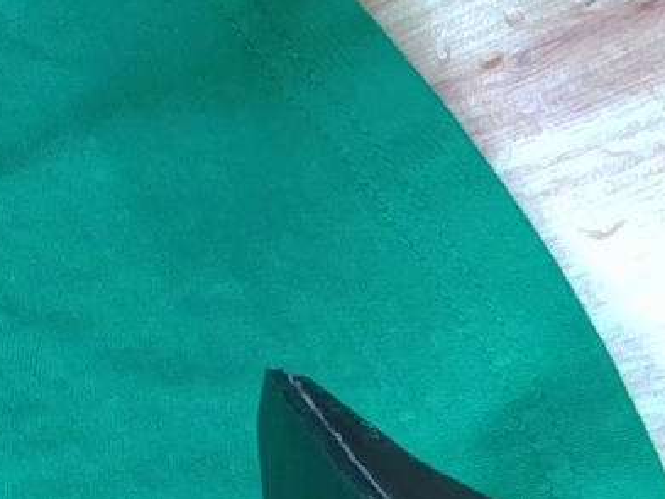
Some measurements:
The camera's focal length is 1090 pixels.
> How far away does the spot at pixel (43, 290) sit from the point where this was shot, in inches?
8.6 in
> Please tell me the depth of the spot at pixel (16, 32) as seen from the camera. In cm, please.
20.6 cm
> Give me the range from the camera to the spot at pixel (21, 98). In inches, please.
8.2 in
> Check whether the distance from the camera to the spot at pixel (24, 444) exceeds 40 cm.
no
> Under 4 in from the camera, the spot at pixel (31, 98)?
no
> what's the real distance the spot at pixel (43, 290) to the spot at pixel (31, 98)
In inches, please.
1.5 in
